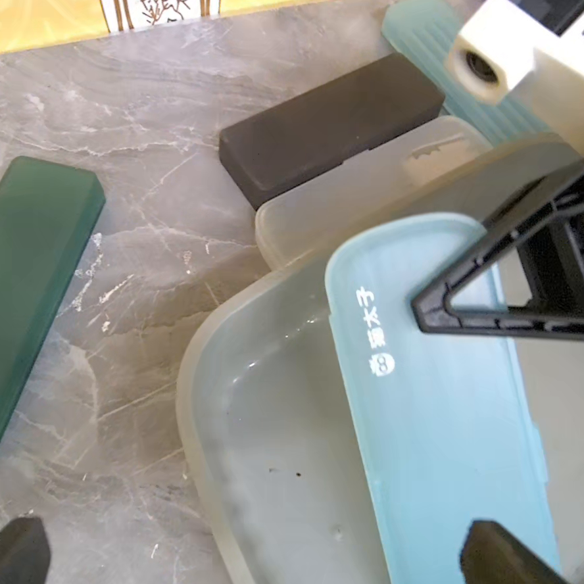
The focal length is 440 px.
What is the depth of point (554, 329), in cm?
17.1
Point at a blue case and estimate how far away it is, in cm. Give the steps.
Location: (447, 434)
Edge pixels: (367, 478), (539, 437)
Span in pixels = √((539 - 367)² + (478 - 437)²) = 177 px
Physical span ≈ 7.9 cm
Depth = focal length · physical span / span in pixels = 440 · 7.9 / 177 = 19.6 cm
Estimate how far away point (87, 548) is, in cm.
24.7
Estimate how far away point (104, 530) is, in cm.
25.1
